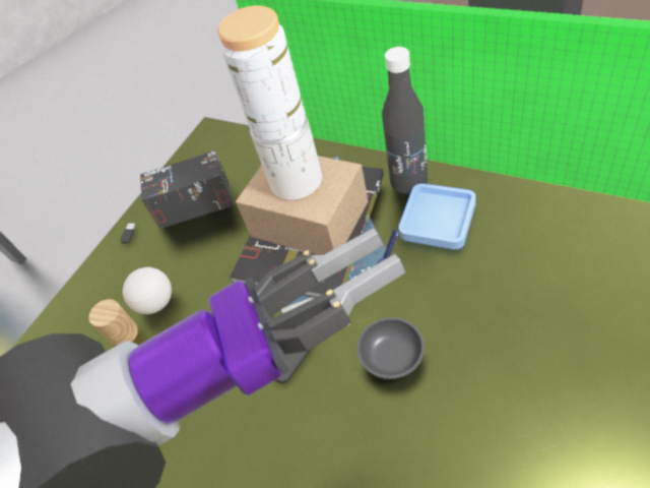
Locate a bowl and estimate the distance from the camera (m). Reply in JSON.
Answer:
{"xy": [390, 348], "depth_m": 0.732}

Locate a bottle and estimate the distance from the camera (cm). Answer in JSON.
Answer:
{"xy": [403, 125], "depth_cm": 78.8}

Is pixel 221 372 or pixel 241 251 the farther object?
pixel 241 251

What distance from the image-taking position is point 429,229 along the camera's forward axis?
84.1 centimetres

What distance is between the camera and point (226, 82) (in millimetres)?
2637

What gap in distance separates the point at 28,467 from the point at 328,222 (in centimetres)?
46.6

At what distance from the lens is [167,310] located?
839 mm

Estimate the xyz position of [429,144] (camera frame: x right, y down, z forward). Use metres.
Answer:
(0.219, -0.208, 1.201)

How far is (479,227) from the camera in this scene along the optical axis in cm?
83.0

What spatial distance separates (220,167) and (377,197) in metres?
0.262

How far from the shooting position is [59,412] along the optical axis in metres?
0.378

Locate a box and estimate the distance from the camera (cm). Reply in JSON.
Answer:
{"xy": [310, 214], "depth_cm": 76.1}

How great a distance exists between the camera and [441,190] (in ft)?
2.851

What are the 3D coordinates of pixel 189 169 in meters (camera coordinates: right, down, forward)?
(-0.217, -0.120, 0.916)

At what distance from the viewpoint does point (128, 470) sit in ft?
1.292

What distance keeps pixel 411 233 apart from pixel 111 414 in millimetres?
533

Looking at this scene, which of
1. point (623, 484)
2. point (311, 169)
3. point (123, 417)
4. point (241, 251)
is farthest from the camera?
point (241, 251)

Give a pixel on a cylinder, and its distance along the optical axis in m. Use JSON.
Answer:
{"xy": [113, 322], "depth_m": 0.773}

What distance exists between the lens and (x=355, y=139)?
1.290 meters

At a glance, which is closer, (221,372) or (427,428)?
(221,372)

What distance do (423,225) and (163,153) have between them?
1798 mm
